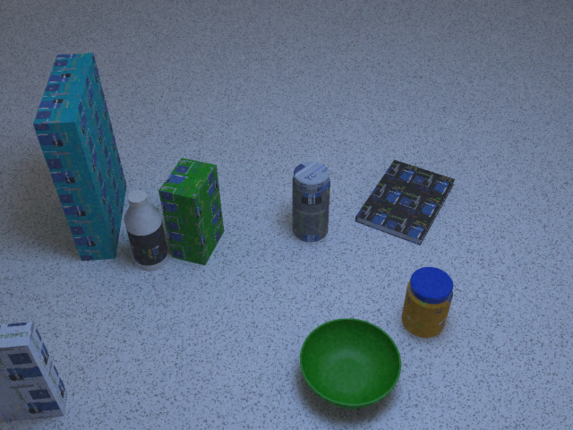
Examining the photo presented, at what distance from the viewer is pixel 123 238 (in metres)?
1.150

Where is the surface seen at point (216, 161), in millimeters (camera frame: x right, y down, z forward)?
(-145, -110, 1306)

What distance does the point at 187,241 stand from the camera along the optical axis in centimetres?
107.0

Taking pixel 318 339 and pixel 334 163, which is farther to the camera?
pixel 334 163

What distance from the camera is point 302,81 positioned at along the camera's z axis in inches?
59.82

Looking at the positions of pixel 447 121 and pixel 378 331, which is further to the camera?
pixel 447 121

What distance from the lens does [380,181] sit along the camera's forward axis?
1234mm

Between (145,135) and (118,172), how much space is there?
20.8 cm

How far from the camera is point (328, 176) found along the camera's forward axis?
3.454 feet

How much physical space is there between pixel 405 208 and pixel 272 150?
31.9 centimetres

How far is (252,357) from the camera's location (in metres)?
0.966

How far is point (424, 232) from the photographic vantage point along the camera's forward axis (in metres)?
1.133

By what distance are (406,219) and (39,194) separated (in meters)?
0.709

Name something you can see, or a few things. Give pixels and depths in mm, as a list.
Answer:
- box (192,210): 1011 mm
- jar (311,201): 1061 mm

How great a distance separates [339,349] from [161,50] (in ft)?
3.293

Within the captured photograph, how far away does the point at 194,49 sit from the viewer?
1.635 metres

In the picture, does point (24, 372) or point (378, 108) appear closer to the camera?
point (24, 372)

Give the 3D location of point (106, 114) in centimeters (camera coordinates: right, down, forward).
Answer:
(-31.8, -17.9, 112.0)
